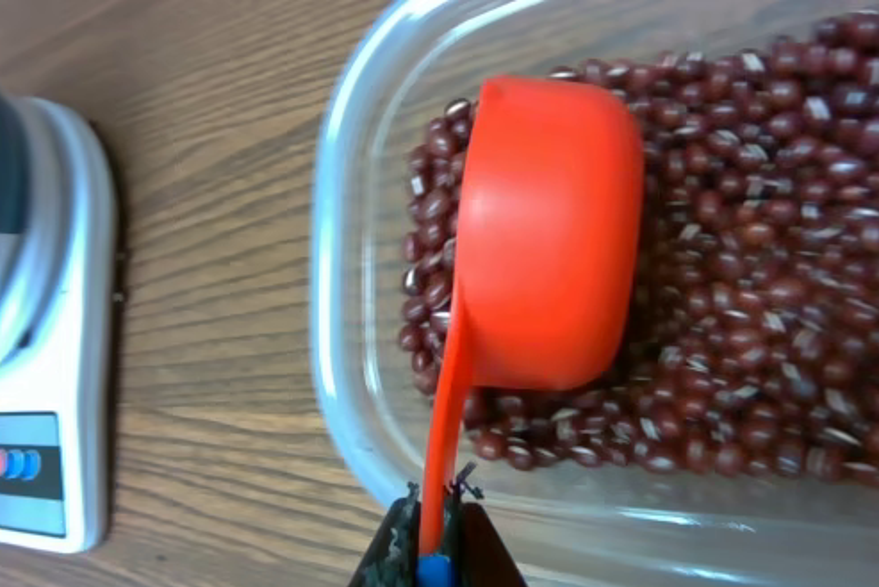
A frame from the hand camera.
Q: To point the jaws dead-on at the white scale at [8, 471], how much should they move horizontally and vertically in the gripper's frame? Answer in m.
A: Left 0.210m, down 0.106m
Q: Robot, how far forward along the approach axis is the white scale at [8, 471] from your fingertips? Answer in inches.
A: About 5.6in
